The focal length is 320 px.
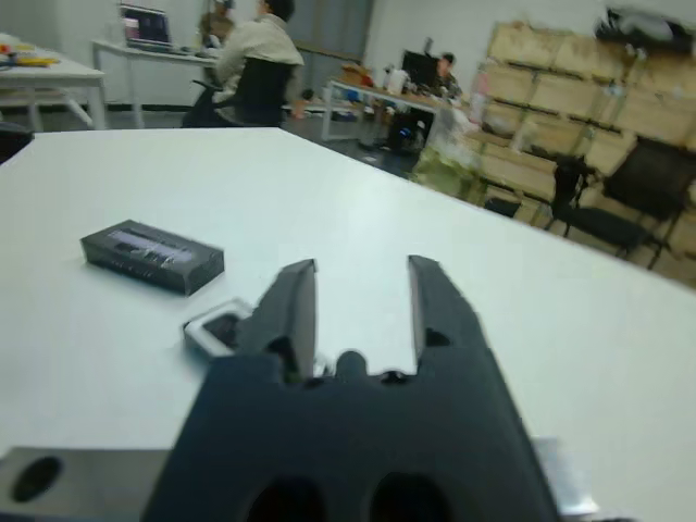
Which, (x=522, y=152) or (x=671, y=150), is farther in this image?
(x=522, y=152)

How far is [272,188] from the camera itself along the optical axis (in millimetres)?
542

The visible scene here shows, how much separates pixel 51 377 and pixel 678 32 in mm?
3079

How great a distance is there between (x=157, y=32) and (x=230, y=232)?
118.72 inches

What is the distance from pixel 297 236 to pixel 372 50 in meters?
5.201

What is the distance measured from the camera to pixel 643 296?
448mm

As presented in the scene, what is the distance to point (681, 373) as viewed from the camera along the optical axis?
31.8 centimetres

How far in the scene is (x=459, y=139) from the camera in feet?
8.187

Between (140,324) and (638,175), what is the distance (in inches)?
99.93

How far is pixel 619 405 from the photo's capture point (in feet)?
0.881

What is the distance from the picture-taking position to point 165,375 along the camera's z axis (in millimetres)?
220

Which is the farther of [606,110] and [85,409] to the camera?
[606,110]

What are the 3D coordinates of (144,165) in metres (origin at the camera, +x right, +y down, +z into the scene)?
(-0.352, -0.185, 0.525)

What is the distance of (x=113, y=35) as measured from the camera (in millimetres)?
2470

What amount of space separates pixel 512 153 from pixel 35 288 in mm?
2748

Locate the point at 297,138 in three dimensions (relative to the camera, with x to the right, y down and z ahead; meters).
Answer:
(-0.168, -0.383, 0.880)

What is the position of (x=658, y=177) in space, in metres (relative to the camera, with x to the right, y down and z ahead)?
(1.725, -0.584, 1.824)

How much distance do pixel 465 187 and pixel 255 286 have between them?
2497mm

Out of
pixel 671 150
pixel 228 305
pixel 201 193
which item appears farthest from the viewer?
pixel 671 150

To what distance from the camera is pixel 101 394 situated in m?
0.200

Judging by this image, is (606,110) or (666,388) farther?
(606,110)

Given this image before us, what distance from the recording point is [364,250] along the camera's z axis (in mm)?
422

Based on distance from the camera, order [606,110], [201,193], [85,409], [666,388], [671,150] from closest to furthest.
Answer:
[85,409]
[666,388]
[201,193]
[671,150]
[606,110]
